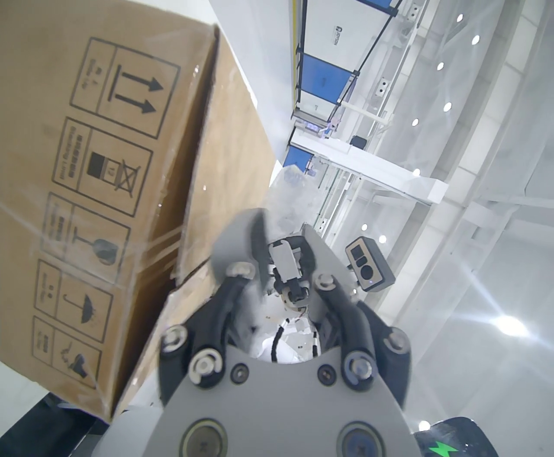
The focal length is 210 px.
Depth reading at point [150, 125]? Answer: 0.09m
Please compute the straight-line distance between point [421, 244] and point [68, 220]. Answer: 5.73m
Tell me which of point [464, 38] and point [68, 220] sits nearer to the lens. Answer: Point [68, 220]
